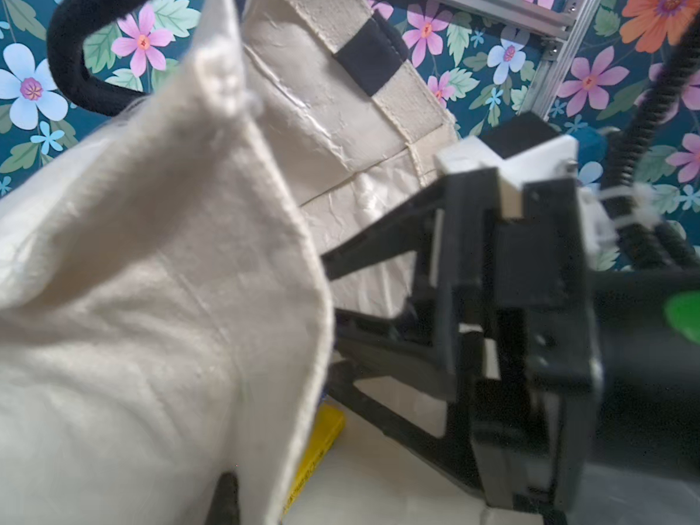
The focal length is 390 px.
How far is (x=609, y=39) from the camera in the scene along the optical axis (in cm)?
75.7

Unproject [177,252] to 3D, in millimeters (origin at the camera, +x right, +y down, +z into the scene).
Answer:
(-35, -2, 73)

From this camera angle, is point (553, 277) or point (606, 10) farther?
point (606, 10)

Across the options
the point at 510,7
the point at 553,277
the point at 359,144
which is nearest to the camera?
the point at 553,277

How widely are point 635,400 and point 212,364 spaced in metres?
0.10

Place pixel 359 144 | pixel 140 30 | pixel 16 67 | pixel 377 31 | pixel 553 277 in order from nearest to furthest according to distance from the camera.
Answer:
pixel 553 277 < pixel 377 31 < pixel 359 144 < pixel 16 67 < pixel 140 30

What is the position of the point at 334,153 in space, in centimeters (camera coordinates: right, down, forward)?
(-1.1, -5.8, 23.0)

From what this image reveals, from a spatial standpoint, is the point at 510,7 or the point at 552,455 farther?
the point at 510,7

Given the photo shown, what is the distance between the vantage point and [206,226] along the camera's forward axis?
6.7 cm

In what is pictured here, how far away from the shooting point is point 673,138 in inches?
27.55

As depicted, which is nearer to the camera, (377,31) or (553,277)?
(553,277)

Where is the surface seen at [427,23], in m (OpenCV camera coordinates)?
(0.108, -0.343, 0.658)

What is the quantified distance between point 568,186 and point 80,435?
14.6cm

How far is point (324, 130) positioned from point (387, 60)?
0.04m

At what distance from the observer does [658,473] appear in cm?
12.4

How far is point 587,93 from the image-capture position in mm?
782

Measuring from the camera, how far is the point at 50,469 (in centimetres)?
8.4

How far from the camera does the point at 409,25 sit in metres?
0.64

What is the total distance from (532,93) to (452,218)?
0.81m

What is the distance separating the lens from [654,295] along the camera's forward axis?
12.6 cm

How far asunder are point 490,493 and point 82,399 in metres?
0.14

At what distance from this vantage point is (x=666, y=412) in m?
0.12
